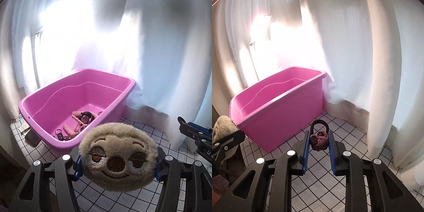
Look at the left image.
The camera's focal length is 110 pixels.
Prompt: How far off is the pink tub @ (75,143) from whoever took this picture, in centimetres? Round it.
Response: 16 centimetres.

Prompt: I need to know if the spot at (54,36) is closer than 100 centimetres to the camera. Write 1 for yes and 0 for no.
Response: 1

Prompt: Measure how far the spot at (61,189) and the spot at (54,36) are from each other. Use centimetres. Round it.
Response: 64 centimetres.

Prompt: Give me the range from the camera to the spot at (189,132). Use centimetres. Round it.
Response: 13 centimetres.

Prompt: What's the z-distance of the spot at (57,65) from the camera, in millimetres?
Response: 564 millimetres.

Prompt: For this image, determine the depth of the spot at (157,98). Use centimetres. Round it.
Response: 39 centimetres.

